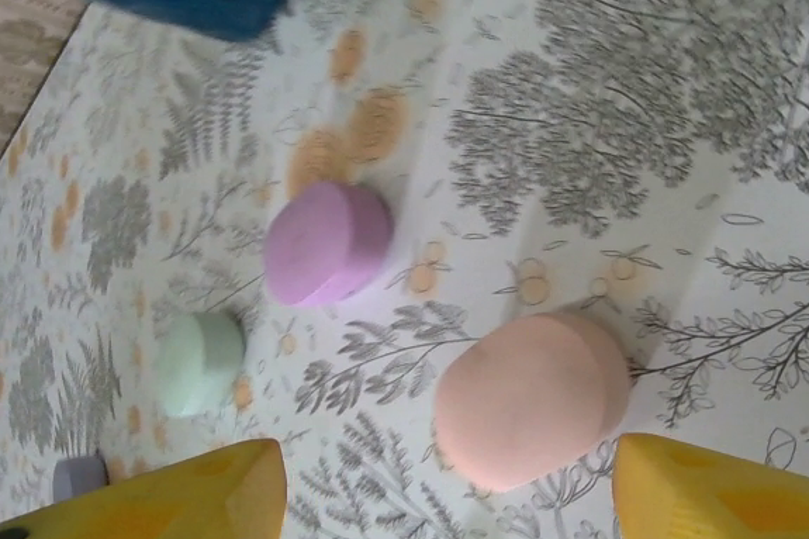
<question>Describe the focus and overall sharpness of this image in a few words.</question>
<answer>Soft, with blur towards the edges</answer>
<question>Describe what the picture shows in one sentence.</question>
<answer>Yellow gripper fingers reach over a pale surface with a botanical print, where several smooth, rounded pastel objects are spread out near a dark blue object at the top edge.</answer>
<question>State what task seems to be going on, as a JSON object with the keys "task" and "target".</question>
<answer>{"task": "reaching to grasp an object", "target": "the peach-pink rounded object"}</answer>
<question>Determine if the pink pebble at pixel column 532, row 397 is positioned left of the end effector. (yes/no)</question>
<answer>No.</answer>
